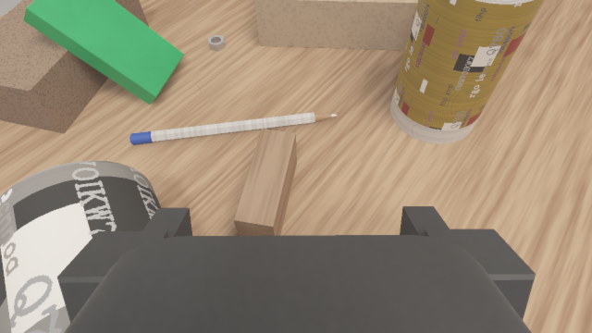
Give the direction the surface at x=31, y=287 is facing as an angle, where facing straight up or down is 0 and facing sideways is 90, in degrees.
18 deg.
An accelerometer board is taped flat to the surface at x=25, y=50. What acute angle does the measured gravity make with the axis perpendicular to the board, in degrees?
0 deg.
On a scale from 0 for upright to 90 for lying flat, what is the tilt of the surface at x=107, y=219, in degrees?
61 deg.
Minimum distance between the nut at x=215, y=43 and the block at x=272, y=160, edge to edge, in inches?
5 inches.
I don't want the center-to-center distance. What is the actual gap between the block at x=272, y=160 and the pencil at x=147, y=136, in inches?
1 inch.
